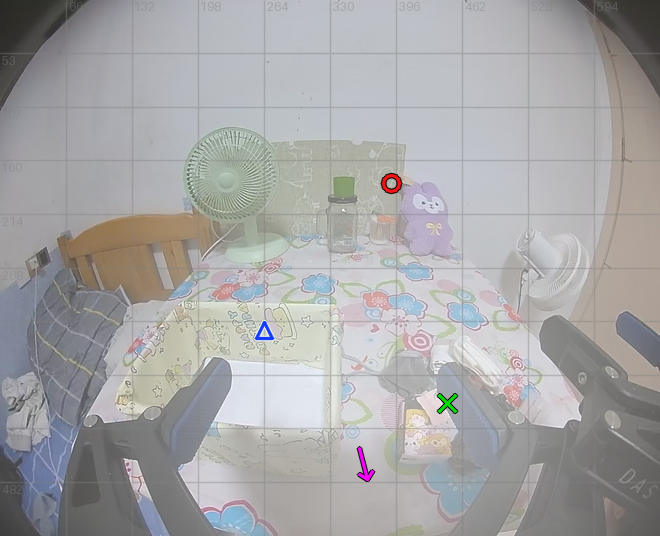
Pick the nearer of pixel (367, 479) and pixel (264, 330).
Pixel (367, 479)
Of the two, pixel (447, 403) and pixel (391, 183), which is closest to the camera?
Pixel (447, 403)
